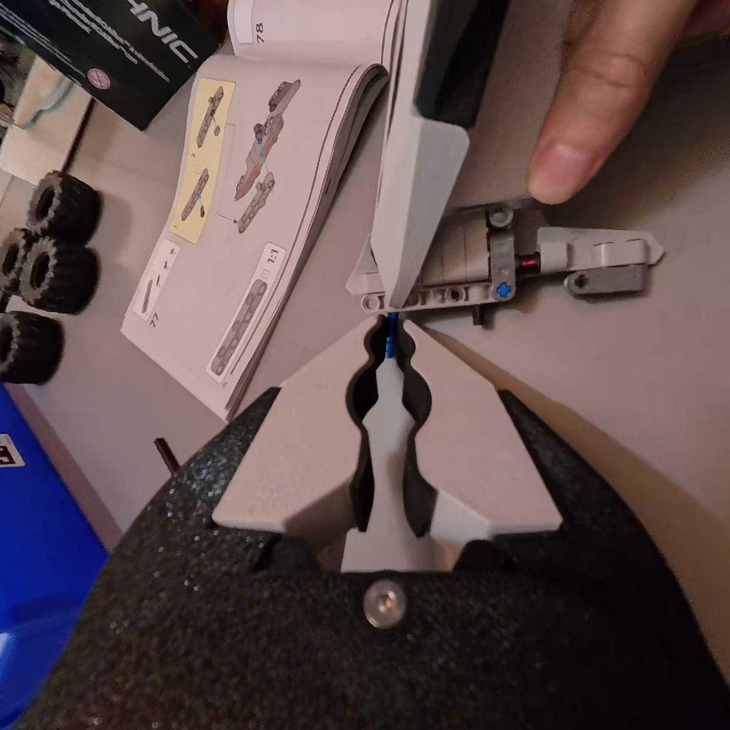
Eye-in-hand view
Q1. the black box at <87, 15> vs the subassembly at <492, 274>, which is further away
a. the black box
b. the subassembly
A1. a.

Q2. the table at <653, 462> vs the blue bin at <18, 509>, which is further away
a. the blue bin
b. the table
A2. a.

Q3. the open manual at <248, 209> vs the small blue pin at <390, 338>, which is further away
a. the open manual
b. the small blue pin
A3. a.

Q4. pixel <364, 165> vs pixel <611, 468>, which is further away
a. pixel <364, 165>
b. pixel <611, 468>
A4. a.

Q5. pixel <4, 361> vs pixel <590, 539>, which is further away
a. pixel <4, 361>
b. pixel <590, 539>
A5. a.

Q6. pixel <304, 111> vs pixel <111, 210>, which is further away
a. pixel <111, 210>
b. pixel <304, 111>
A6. a.

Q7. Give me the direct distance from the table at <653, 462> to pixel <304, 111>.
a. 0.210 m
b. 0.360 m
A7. a.

